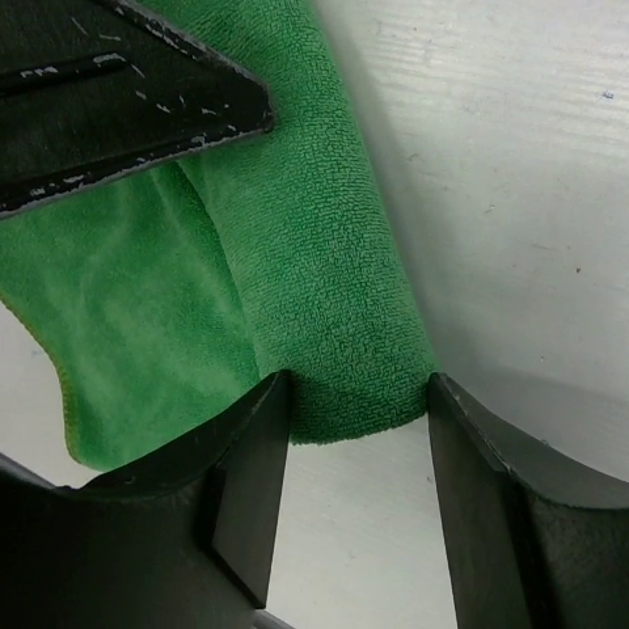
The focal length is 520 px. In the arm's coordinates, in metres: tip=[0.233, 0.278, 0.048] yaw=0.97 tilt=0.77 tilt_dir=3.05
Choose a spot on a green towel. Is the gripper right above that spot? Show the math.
Green towel: at (237, 262)
Where the gripper would land: (358, 384)
Gap right in the picture ≈ -0.038 m
Gap up in the picture ≈ 0.034 m
Picture right, in the arm's axes = (cos(yaw), sin(yaw)) = (cos(0.97), sin(0.97)) = (0.565, 0.825)
Picture up, in the arm's axes = (-sin(yaw), cos(yaw)) = (-0.825, 0.565)
Move = gap right × picture right + gap up × picture up = -0.038 × (0.565, 0.825) + 0.034 × (-0.825, 0.565) = (-0.050, -0.012) m
Target = tip + move = (0.233, 0.278) + (-0.050, -0.012) = (0.183, 0.266) m
Distance to move = √((-0.050)² + (-0.012)²) = 0.051 m
Lined up (within 0.02 m)? 0.051 ≥ 0.02, so no
